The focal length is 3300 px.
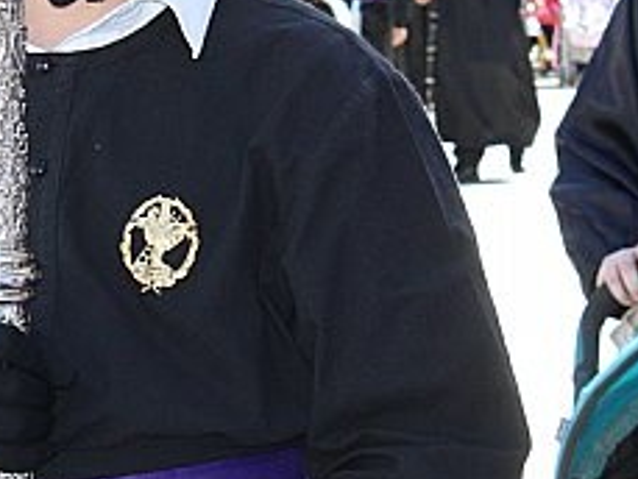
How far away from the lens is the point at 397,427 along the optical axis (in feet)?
10.1

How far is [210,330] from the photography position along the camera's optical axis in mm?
3119

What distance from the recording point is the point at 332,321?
309 centimetres

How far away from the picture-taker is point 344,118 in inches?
124

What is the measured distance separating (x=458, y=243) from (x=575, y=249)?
9.68 ft

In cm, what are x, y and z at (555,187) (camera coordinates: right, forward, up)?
(44, 620, 10)

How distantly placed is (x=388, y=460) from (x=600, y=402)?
2.44 meters

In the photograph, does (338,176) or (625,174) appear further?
(625,174)

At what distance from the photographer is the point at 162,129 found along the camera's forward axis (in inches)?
125

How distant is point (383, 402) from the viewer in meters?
3.07

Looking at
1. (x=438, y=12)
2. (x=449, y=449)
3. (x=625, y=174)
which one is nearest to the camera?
(x=449, y=449)

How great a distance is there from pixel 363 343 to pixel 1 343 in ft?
1.15

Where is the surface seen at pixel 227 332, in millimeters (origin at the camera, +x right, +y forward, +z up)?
(-87, 3126, -88)

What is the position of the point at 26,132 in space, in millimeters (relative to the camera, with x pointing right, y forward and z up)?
(-266, 2999, 98)

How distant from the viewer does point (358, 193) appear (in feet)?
10.2

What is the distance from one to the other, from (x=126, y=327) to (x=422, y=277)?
0.28 metres

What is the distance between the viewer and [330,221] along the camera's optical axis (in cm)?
310

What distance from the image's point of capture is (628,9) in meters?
6.17

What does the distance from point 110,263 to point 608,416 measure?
2.45m

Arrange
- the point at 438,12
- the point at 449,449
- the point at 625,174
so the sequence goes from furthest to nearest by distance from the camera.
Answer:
the point at 438,12 → the point at 625,174 → the point at 449,449

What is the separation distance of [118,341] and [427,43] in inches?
629

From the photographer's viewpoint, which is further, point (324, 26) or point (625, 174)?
point (625, 174)
